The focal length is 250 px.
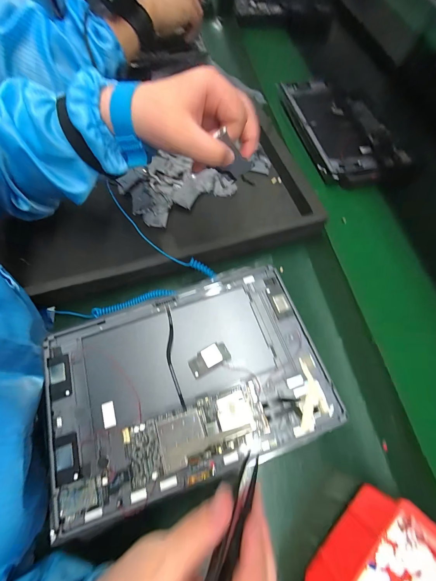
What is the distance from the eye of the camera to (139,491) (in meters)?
0.211

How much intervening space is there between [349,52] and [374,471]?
987 millimetres

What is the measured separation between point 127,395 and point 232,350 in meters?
0.108

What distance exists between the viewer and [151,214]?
365 millimetres

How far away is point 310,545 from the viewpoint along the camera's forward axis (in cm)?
24.3

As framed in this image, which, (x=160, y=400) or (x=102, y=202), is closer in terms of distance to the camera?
(x=160, y=400)

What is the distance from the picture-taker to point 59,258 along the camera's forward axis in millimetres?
355

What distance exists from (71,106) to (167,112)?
80 mm

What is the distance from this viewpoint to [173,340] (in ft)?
0.849

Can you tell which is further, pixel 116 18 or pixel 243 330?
pixel 116 18

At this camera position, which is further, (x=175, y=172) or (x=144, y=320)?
(x=175, y=172)

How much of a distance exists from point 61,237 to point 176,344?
0.824 ft

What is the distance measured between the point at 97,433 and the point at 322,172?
1.539 ft

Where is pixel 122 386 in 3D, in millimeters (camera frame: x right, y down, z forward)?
(-91, 92, 243)

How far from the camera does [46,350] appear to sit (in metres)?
0.252

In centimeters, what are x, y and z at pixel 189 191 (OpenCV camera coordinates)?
(-4.2, -14.8, 37.7)

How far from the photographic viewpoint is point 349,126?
0.463 meters

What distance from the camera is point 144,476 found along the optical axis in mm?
213

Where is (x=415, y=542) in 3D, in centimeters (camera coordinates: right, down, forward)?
(17.8, 22.8, 22.9)

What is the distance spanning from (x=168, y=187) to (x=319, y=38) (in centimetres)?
71.8

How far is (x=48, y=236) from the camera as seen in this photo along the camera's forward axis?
1.185 ft
